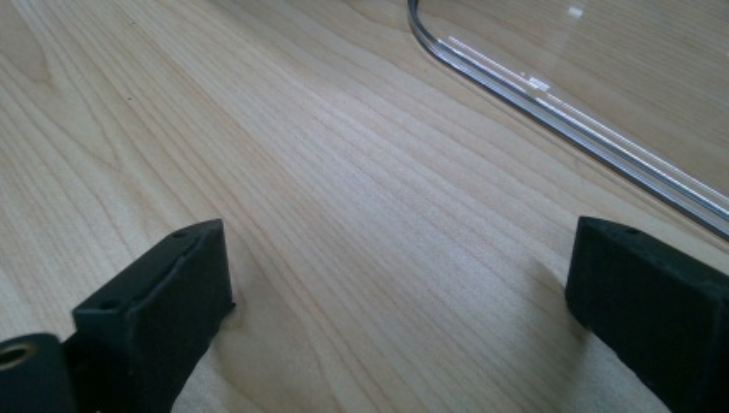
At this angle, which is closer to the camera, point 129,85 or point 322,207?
point 322,207

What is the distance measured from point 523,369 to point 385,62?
0.108m

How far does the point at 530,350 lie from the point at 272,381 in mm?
64

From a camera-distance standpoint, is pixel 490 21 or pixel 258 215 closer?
pixel 258 215

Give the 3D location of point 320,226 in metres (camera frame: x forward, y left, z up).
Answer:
(0.107, 0.012, -0.005)

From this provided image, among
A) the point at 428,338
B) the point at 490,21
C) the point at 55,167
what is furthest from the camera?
the point at 490,21

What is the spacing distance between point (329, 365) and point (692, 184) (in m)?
0.120

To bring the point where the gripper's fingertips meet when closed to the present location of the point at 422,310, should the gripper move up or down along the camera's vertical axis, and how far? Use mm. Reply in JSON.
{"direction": "down", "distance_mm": 18}

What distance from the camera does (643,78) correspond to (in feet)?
0.438

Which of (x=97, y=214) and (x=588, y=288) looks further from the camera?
(x=97, y=214)

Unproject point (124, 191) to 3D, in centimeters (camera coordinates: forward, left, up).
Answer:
(11.1, 7.2, 0.5)

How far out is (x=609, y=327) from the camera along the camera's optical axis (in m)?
0.074

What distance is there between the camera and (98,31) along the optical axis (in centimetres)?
14.3

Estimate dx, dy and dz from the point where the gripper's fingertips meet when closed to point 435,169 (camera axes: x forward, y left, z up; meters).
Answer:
(0.003, -0.014, 0.020)

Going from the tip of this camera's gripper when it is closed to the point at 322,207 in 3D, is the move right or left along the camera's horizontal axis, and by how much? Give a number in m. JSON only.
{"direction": "left", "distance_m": 0.021}

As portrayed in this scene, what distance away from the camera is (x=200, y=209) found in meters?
0.109

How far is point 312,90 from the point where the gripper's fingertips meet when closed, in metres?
0.059

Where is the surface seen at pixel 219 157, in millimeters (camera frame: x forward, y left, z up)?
(117, 45, 16)

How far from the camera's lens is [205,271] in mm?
75

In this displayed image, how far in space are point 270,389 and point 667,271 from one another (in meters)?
0.083

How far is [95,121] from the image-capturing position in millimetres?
123

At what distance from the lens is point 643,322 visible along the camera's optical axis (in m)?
0.065

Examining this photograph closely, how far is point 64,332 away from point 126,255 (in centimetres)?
2.3

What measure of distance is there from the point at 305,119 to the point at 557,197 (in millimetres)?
83

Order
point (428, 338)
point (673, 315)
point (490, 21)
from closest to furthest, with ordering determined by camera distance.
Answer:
1. point (673, 315)
2. point (428, 338)
3. point (490, 21)

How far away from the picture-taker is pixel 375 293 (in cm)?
9.8

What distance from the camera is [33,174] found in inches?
4.47
